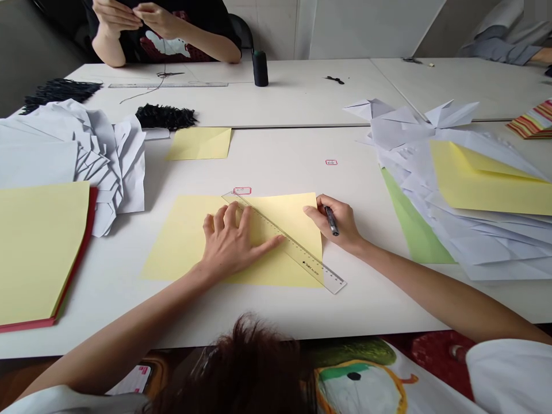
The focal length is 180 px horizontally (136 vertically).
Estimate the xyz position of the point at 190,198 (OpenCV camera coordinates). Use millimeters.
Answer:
(-180, -24, 387)

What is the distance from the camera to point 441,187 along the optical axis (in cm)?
36.1

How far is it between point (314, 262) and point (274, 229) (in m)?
0.104

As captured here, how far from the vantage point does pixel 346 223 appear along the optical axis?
10.97 inches

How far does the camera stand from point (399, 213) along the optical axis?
0.361 m

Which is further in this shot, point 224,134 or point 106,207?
point 224,134

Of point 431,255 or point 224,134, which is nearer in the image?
point 431,255

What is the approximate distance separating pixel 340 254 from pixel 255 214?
18.4cm

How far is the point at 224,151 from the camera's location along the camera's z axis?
0.458m

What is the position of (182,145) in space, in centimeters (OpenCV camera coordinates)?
(-23.8, -20.6, 46.9)

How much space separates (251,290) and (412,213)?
0.360 metres

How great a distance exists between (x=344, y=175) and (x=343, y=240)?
222 mm

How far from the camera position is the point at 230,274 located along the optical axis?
276 mm

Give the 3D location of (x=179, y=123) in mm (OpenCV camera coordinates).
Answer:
(-258, -298, 496)

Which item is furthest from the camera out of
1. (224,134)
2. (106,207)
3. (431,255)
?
(224,134)

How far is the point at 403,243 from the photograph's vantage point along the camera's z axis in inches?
12.83

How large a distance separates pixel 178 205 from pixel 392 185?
462 millimetres

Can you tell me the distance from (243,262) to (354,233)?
0.181m

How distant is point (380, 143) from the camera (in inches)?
18.39

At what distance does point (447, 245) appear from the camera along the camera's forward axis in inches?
12.17

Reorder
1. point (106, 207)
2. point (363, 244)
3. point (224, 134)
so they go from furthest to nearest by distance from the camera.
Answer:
point (224, 134) → point (106, 207) → point (363, 244)

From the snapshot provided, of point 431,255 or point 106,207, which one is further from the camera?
point 106,207

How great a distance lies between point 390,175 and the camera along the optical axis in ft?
1.338
